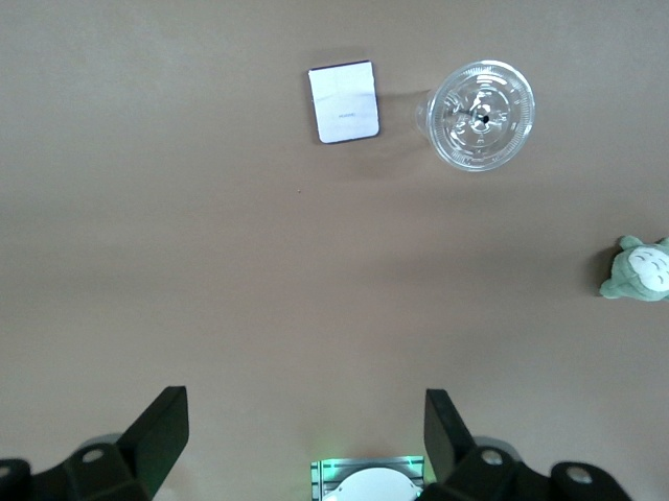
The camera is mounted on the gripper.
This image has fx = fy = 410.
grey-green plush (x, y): <638, 268>
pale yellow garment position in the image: no pale yellow garment in this image
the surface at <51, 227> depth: 527 mm
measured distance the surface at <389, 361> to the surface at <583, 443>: 391 mm
